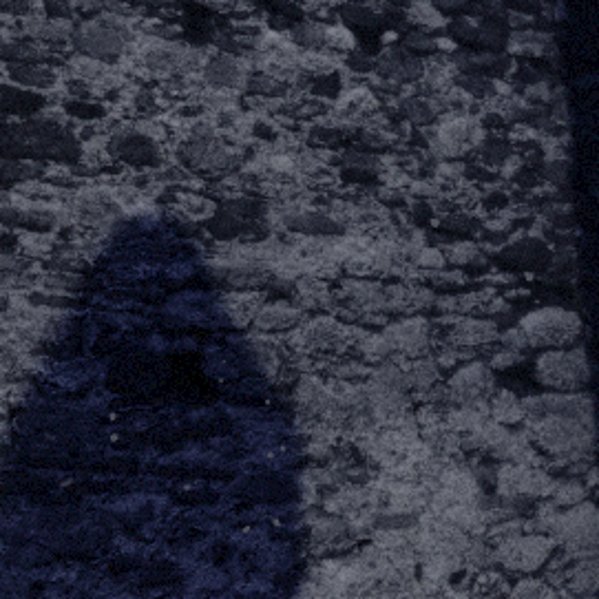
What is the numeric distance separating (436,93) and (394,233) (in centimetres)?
78

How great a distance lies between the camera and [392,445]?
3473mm

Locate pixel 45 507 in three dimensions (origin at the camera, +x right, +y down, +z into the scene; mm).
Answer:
(-1002, 776, 2883)

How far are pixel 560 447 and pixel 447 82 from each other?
6.08 ft

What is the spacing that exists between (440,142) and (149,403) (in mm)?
1908

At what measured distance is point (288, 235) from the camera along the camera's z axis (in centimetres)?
329

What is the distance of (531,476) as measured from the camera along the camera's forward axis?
3.75 m

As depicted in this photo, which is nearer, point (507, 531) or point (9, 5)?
point (9, 5)

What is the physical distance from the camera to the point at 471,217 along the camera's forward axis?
368 centimetres

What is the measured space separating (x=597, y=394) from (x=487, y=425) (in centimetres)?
66

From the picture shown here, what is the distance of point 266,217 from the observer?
10.7 feet

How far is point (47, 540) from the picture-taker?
9.47 ft

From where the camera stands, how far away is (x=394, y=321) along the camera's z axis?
11.5 feet

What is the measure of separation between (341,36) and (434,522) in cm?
229

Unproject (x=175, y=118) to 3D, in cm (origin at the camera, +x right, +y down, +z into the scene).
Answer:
(-56, -83, 308)

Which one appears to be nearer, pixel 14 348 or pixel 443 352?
pixel 14 348

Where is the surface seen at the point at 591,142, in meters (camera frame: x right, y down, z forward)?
(1.53, -0.87, 3.88)

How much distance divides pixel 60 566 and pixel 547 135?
3090mm

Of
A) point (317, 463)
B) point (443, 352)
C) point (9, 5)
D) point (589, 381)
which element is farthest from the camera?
point (589, 381)

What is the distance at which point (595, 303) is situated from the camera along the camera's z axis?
3936 millimetres

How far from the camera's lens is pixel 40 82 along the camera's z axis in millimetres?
2847

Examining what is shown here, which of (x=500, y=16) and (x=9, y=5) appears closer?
(x=9, y=5)

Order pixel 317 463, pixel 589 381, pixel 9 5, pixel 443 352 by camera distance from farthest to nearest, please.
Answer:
pixel 589 381 → pixel 443 352 → pixel 317 463 → pixel 9 5
